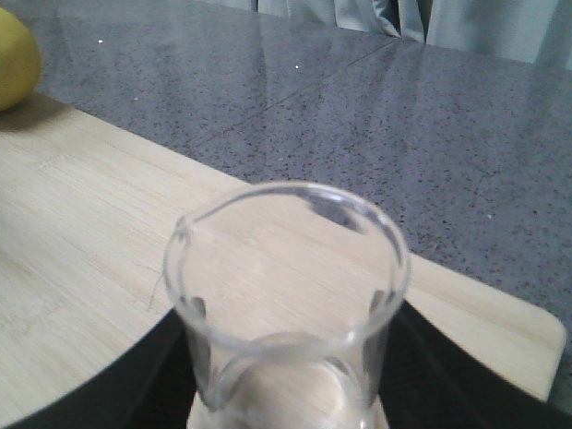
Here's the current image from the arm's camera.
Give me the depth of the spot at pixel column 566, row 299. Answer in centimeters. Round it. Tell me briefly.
Roughly 19 cm from the viewpoint.
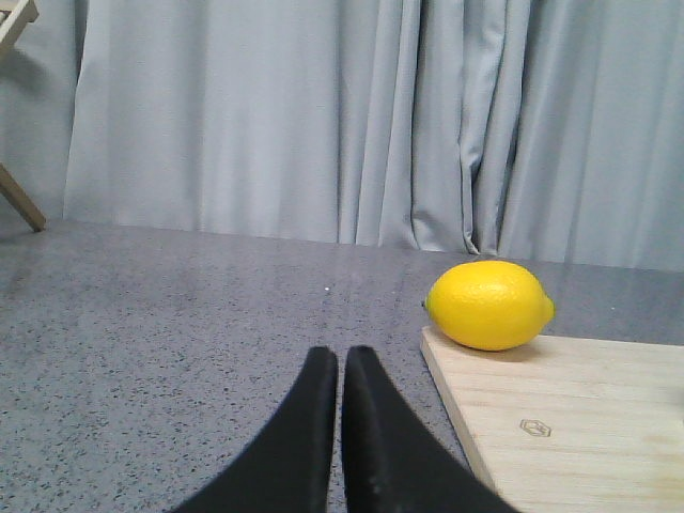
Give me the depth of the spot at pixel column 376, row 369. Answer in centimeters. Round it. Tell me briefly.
Roughly 10 cm from the viewpoint.
